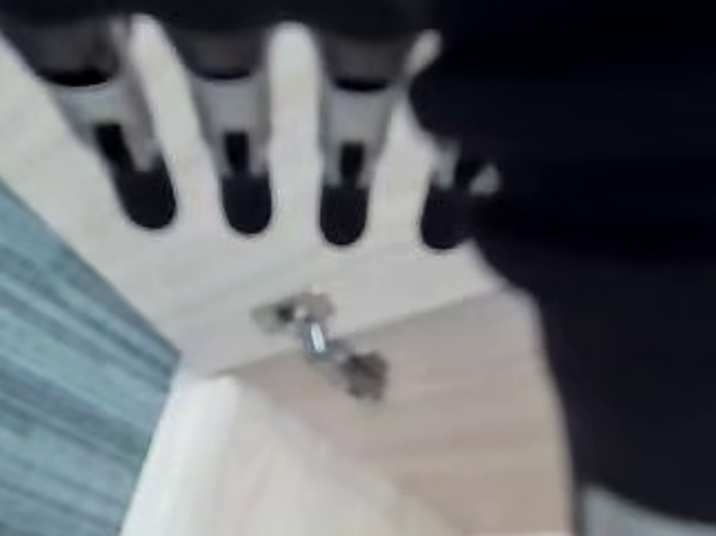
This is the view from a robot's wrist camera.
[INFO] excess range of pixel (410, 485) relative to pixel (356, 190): 443 mm.
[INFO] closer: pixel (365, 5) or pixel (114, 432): Pixel (365, 5).
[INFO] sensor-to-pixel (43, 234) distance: 476 mm.
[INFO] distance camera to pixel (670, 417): 54 mm.
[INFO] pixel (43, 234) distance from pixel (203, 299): 139 mm.
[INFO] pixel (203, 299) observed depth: 428 mm.
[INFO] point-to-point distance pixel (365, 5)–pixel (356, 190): 71 mm.
